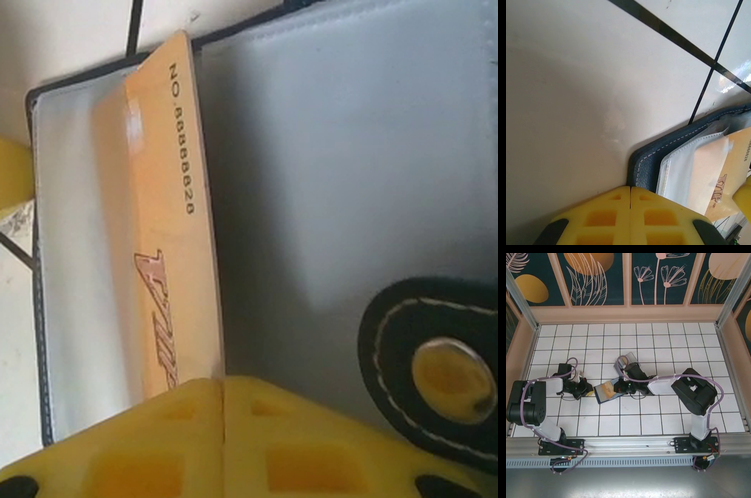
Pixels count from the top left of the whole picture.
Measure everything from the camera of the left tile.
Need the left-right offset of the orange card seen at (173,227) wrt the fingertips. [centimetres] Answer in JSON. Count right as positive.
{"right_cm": -0.8}
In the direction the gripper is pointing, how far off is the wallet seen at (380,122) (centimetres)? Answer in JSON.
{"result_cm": 0.6}
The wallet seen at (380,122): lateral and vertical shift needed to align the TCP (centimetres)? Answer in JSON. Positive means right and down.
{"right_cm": 2.0, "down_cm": -4.5}
